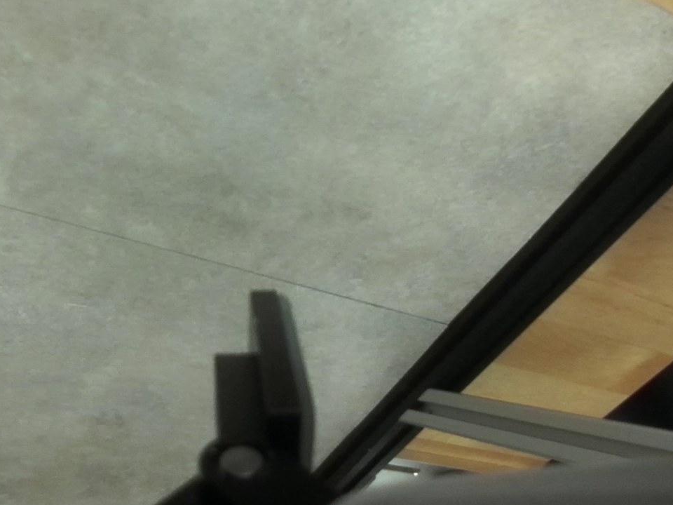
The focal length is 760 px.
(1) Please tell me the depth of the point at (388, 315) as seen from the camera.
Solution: 0.370m
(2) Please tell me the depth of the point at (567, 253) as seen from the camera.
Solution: 0.348m
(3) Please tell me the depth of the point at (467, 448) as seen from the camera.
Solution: 0.465m
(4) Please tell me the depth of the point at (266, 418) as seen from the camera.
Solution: 0.111m
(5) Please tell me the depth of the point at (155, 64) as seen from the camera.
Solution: 0.257m
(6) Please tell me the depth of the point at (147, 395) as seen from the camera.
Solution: 0.372m
